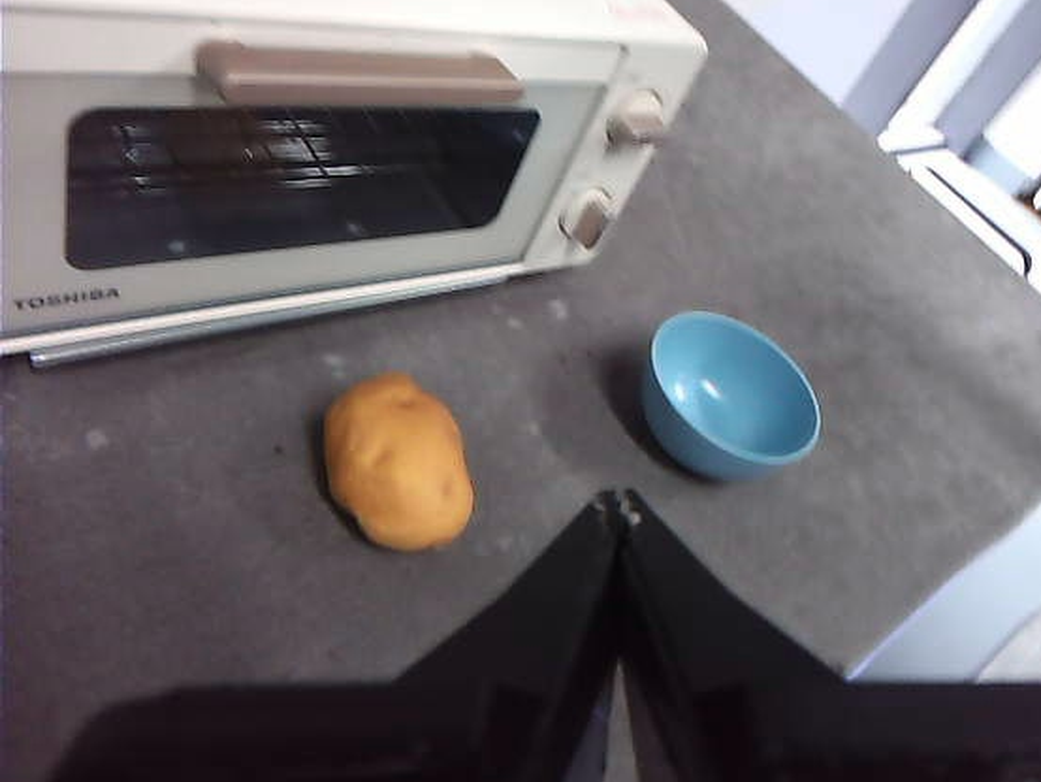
The blue bowl — how wide is it in reality (millimetres)? Format: JSON -> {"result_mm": 113}
Can you estimate how wide the potato actually is (millimetres)? Format: JSON -> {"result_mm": 64}
How far away does the potato sit from the point where this was shot (millimetres)? Format: JSON -> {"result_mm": 401}
